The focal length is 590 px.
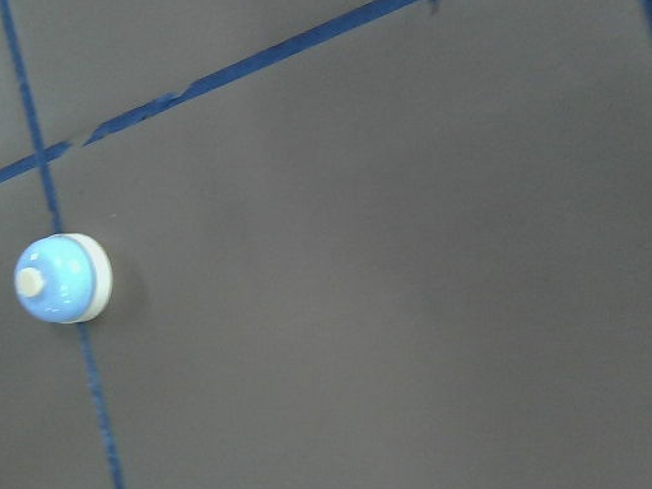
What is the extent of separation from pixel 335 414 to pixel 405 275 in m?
0.095

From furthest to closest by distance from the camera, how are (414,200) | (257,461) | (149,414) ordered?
(149,414)
(257,461)
(414,200)

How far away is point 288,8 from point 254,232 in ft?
0.450

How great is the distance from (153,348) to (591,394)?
271 mm

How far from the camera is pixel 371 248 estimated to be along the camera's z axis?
343mm

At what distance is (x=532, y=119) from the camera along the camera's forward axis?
310 millimetres

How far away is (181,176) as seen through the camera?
388 mm

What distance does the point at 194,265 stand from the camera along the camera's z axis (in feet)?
1.266

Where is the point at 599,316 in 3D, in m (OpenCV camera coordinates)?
(0.137, 0.036, 0.301)

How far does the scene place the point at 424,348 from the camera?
33.3 cm

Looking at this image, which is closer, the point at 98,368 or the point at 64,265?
the point at 64,265

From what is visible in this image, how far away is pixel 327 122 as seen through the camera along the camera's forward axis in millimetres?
350

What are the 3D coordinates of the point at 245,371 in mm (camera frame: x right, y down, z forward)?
(-52, 81, 375)

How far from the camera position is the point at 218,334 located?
0.381 m

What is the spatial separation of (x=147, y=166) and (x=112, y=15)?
10.8 cm

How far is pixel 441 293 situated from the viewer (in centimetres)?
32.9

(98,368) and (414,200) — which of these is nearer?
(414,200)

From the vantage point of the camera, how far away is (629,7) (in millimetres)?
294

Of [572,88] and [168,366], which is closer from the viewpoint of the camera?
[572,88]

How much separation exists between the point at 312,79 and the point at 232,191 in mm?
85

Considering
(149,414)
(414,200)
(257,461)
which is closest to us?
(414,200)

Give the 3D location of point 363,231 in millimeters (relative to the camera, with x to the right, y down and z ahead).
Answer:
(22, -8, 344)

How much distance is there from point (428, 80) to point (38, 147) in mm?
290
